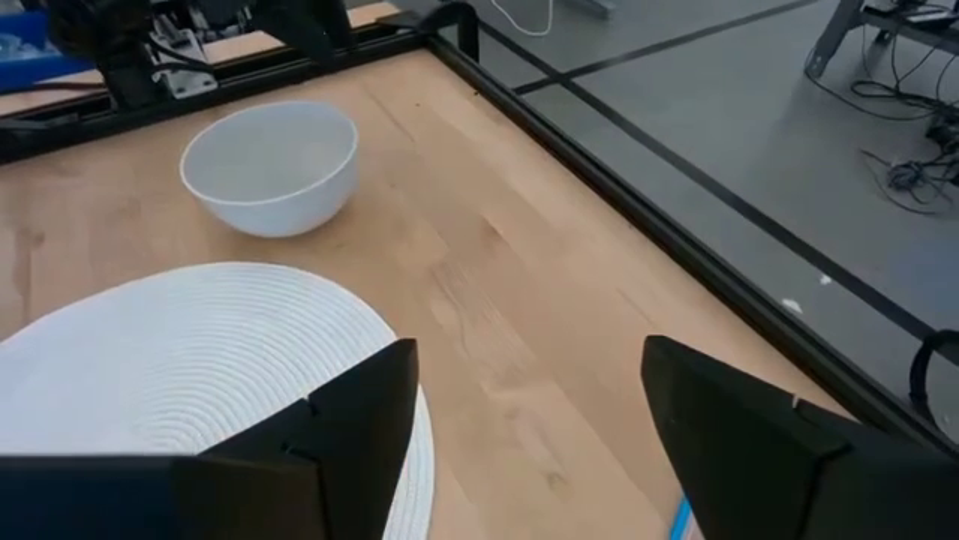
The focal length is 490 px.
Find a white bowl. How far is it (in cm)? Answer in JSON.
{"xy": [267, 164], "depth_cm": 48.4}
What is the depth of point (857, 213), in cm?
163.4
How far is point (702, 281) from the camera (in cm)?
39.6
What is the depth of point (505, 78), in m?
2.29
